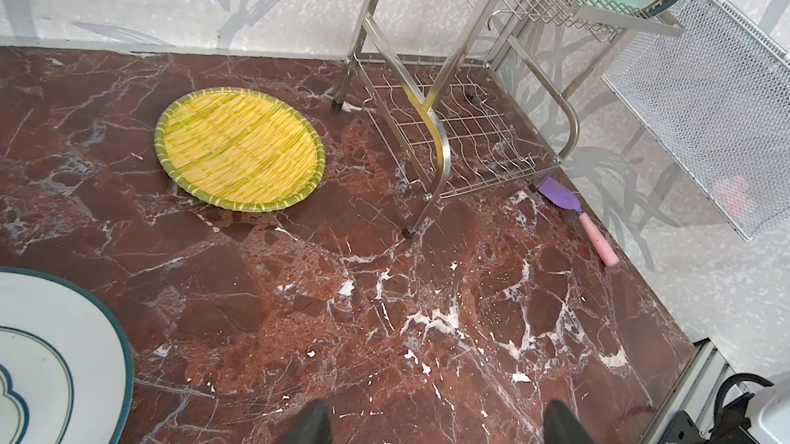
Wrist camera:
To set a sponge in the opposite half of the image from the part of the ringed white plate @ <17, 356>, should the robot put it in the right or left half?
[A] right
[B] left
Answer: [A]
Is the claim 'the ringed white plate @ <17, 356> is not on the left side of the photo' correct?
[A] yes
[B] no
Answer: [B]
